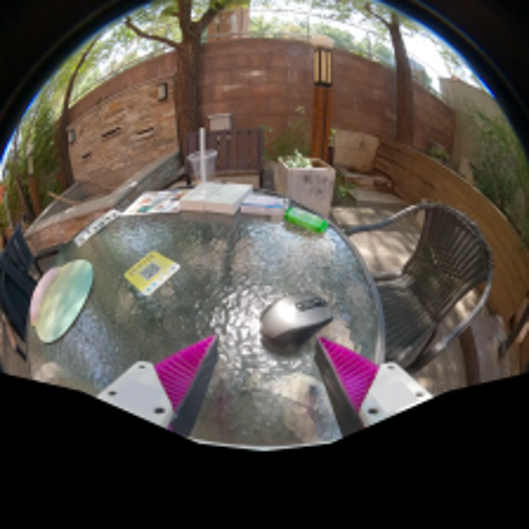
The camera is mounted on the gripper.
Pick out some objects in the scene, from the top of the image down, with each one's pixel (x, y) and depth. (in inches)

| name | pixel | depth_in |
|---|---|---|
| brown wooden chair | [239, 152] | 42.3 |
| clear plastic cup | [194, 161] | 20.2 |
| white planter box | [315, 185] | 63.5 |
| white book | [197, 197] | 18.7 |
| white book | [227, 199] | 18.2 |
| white book | [253, 201] | 18.3 |
| green plastic object | [296, 216] | 16.6 |
| yellow QR code card | [152, 270] | 12.8 |
| silver computer mouse | [291, 322] | 8.6 |

